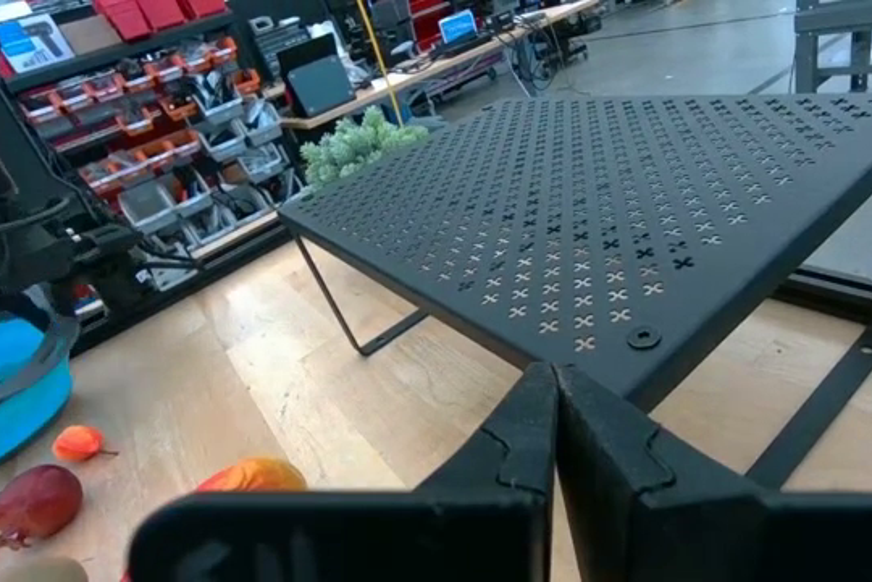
Getting the TCP in line with the red fruit seen at (34, 506) takes 0.32 meters left and 0.20 meters down.
Along the tool axis, the red fruit seen at (34, 506) sits beyond the tool tip by 0.18 meters.
